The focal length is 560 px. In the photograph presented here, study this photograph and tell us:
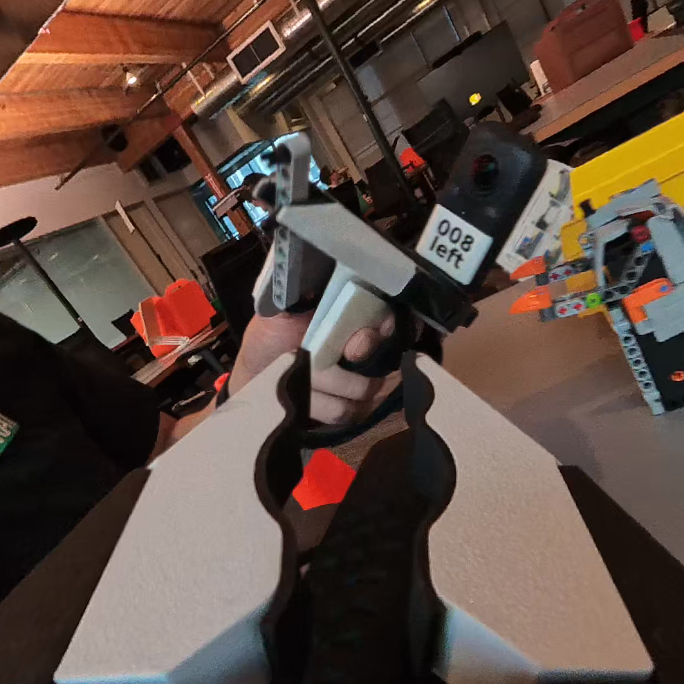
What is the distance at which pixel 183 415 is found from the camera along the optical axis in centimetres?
314.1

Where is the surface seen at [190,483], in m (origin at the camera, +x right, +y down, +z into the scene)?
(-0.024, 0.024, 0.090)

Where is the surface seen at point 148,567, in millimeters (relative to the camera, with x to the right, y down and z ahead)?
(-26, 31, 74)

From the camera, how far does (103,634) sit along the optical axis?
6.5cm

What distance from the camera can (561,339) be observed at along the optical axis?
19.06 inches

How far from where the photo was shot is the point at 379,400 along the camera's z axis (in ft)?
0.989

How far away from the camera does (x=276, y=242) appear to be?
23.1cm

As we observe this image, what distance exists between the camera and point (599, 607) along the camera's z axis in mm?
66

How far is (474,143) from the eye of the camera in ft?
1.009

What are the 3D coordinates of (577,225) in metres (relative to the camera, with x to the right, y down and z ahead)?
(0.171, -0.080, 0.406)

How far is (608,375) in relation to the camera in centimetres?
38.7

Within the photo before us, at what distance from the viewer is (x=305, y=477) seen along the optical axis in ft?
4.249
